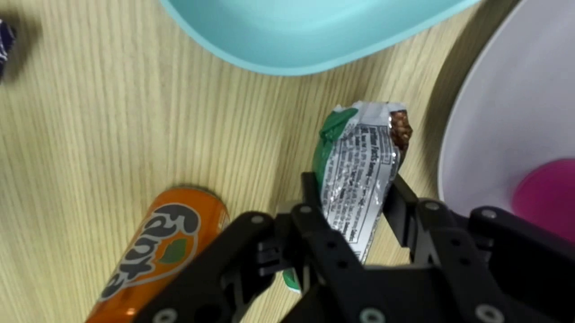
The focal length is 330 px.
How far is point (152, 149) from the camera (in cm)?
21.5
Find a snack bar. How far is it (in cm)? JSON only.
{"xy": [364, 143], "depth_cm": 14.9}
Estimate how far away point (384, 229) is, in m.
0.245
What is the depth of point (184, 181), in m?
0.226
